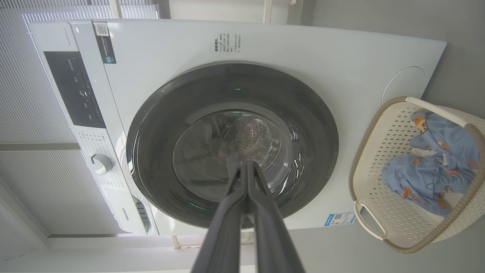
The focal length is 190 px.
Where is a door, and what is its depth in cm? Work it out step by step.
Location: (310, 125)
Edges: (129, 156), (336, 129)
Apparent span = √((336 − 129)² + (156 − 129)²) = 209 px
Real span ≈ 42.3 cm
Depth = focal length × real span / apparent span = 190 × 42.3 / 209 = 38.5 cm
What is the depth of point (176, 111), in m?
0.342
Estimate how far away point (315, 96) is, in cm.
33.4
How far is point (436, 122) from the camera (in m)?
0.321
